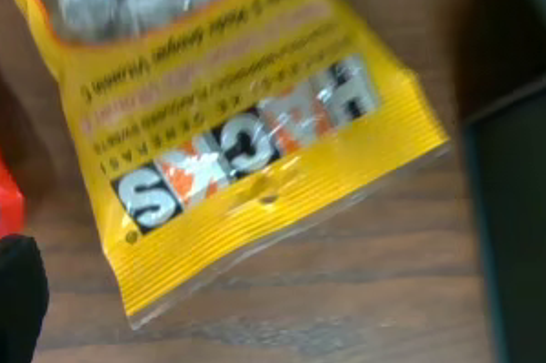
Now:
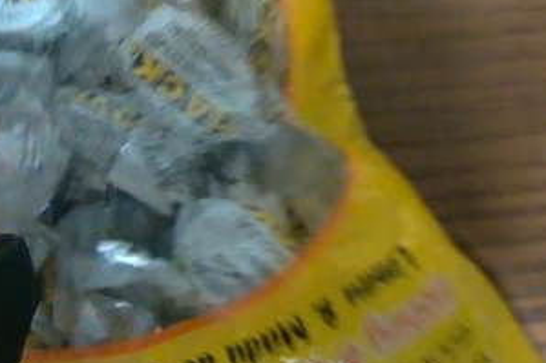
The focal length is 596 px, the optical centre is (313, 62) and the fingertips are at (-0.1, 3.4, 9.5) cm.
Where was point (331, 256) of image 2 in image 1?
out of view
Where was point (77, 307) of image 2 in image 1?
[133, 15]
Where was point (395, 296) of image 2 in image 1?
[290, 2]
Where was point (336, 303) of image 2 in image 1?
[261, 3]
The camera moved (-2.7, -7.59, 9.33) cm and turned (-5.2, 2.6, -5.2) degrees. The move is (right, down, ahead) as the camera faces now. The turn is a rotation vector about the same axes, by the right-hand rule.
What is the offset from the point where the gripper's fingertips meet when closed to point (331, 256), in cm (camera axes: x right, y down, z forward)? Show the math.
Same point in image 1: out of view, so can't triangulate
Depth ≈ 9.7 cm
Right of the camera = (x − centre x) × depth / focal length = (331 − 313) × 9.7 / 596 = 0.3 cm
Down from the camera = (y − centre y) × depth / focal length = (256 − 62) × 9.7 / 596 = 3.2 cm
Offset = (right, down, depth) − fingertips = (0.3, 3.2, 9.7) − (-0.1, 3.4, 9.5) = (0.4, -0.2, 0.2) cm
Is that point where the fingertips would close? yes
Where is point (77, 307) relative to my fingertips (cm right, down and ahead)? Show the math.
Same point in image 1: (133, 15)
Lens distortion: small
Corrected for the turn = (133, 15) rotated by (5.2, -2.6, 5.2) degrees = (108, -59)
Disparity in y = -59 − 307 = -366 px
Pixels from centre = -59 − 62 = -121 px
Depth = (focal length × move down − pixels from centre × move ahead) / disparity = (596 × (-7.59) − (-121) × 9.33) / (-366) = (-4523.64 − (-1128.93)) / (-366) = -3394.71 / (-366) = 9.3 cm
Right of the camera = (x − centre x) × depth / focal length = (77 − 313) × 9.3 / 596 = -3.7 cm
Down from the camera = (y − centre y) × depth / focal length = (307 − 62) × 9.3 / 596 = 3.8 cm
Offset = (right, down, depth) − fingertips = (-3.7, 3.8, 9.3) − (-0.1, 3.4, 9.5) = (-3.6, 0.4, -0.2) cm
Is that point where the fingertips would close? maybe
